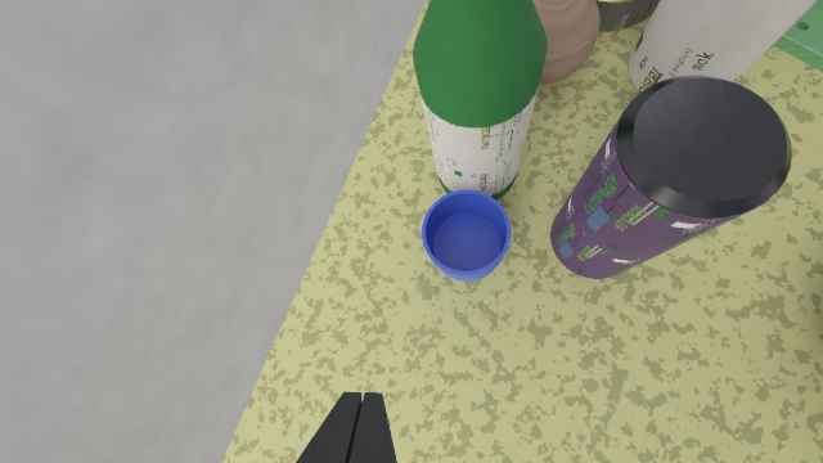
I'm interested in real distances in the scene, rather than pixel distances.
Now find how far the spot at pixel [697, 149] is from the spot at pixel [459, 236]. 152 millimetres
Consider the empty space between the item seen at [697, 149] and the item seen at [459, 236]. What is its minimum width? 28 millimetres
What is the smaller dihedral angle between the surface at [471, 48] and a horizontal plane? 67 degrees
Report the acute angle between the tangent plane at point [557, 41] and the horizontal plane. 52 degrees
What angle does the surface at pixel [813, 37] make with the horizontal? 0 degrees
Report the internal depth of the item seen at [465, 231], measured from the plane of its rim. 32 millimetres
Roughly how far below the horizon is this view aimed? 72 degrees
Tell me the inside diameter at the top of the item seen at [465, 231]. 48 millimetres
